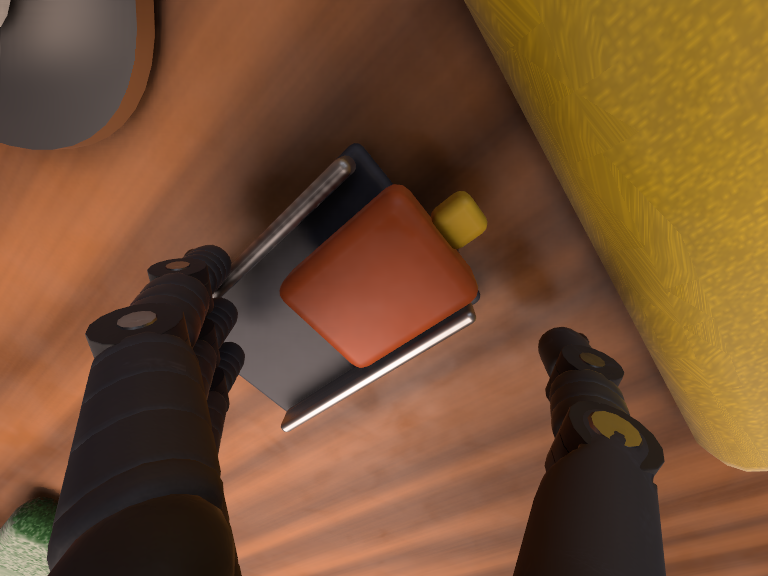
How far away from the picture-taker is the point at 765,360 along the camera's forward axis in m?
0.12

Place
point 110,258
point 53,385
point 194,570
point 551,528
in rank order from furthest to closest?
point 53,385
point 110,258
point 551,528
point 194,570

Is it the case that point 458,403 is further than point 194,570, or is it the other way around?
point 458,403

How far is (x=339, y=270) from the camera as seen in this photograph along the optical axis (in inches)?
4.22

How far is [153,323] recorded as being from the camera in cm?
6.9

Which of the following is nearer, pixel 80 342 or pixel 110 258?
pixel 110 258

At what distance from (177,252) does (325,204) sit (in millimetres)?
85

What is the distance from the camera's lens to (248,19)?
0.361 feet

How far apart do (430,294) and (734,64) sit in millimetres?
97

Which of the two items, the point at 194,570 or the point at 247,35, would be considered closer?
the point at 194,570

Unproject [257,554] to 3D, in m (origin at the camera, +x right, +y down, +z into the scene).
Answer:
(-0.124, 0.262, 0.304)

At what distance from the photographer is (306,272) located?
0.11 metres

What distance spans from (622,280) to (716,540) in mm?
269

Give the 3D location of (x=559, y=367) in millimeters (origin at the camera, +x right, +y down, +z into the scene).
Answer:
(63, 29, 112)

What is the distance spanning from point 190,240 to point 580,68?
167 millimetres

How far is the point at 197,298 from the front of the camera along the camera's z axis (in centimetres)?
8.9

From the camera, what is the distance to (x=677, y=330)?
11.6 cm

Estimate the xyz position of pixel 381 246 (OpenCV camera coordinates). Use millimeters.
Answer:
(-1, -14, 102)

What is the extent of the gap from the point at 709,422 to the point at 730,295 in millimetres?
73

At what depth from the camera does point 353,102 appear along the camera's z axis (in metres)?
0.12

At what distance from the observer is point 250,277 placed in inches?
5.90

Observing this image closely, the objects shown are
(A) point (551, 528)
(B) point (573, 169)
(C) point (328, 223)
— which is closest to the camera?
(A) point (551, 528)

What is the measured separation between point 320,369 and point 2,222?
17.7 cm
